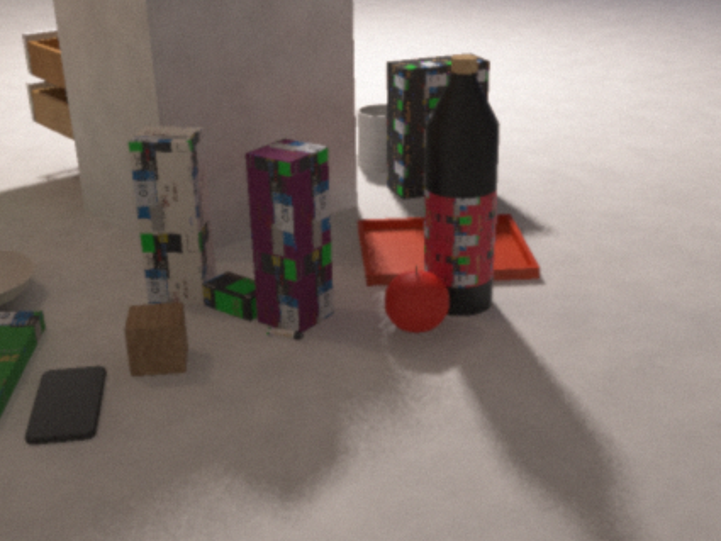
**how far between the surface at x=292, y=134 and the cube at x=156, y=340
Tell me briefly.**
Roughly 48.7 cm.

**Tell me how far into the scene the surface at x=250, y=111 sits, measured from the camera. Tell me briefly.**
142.2 cm from the camera.

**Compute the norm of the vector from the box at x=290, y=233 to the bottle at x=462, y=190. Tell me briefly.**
I get 20.7 cm.

